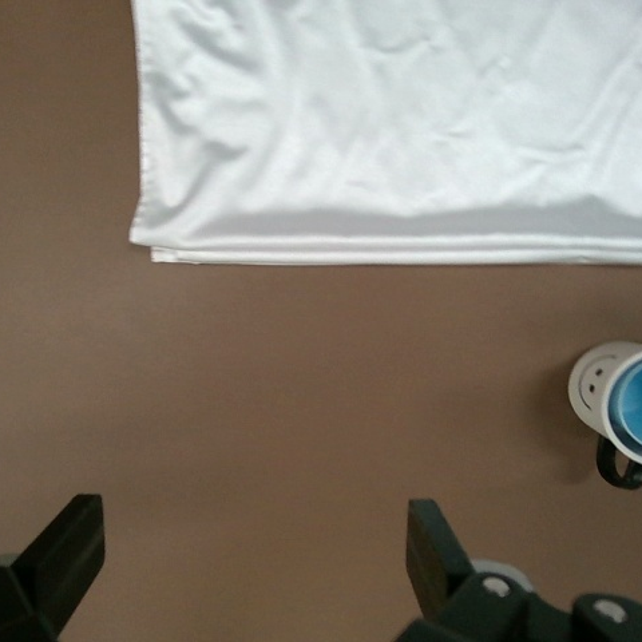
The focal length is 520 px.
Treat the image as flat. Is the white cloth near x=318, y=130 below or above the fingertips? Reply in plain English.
In the image, the white cloth near x=318, y=130 is above the fingertips.
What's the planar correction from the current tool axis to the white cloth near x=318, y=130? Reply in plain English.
39 mm right and 223 mm up, roughly.
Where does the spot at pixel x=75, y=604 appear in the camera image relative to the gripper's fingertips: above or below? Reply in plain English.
In the camera image, the spot at pixel x=75, y=604 is below the gripper's fingertips.
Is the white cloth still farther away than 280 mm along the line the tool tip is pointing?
yes
